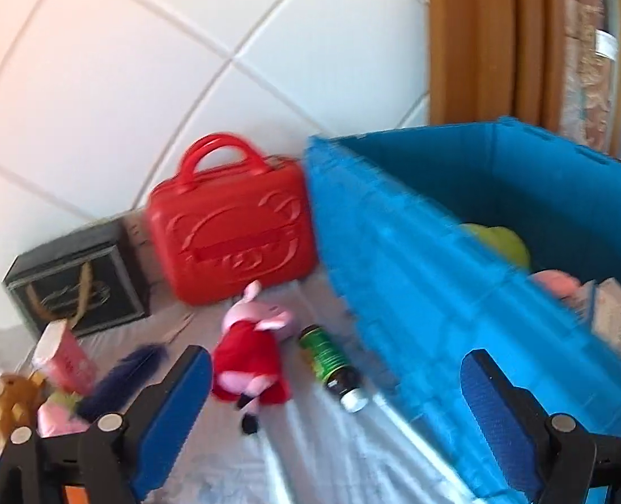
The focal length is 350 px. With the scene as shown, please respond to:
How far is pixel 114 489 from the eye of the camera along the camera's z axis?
5.0 cm

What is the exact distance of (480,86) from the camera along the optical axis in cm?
68.4

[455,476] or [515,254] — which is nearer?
[455,476]

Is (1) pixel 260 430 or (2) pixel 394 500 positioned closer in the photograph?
(2) pixel 394 500

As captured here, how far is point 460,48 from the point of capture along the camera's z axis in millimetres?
623

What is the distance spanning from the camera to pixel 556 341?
14.5 centimetres

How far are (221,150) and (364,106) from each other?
339 millimetres

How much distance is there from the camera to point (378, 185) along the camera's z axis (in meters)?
0.32

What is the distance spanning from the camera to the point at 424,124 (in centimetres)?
81.7

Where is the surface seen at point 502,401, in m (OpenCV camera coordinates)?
(0.050, 0.040, 0.076)

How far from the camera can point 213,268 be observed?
1.950 feet

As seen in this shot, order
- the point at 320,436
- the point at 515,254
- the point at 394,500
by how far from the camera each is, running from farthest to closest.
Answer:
1. the point at 515,254
2. the point at 320,436
3. the point at 394,500

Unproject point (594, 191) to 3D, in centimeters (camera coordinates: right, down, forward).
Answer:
(42.9, -9.5, 39.4)

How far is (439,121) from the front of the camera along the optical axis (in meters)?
0.71

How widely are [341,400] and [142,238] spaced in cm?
51.2

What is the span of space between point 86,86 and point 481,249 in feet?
2.23

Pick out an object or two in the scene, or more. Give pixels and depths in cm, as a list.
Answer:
- pink pig doll (253, 349): 44.2 cm
- dark blue brush (126, 377): 48.1 cm
- green bottle (332, 366): 45.2 cm
- blue crate (449, 304): 22.8 cm
- black box (77, 287): 53.8 cm
- pink carton (66, 360): 43.1 cm

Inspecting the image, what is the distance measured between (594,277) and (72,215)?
0.96m
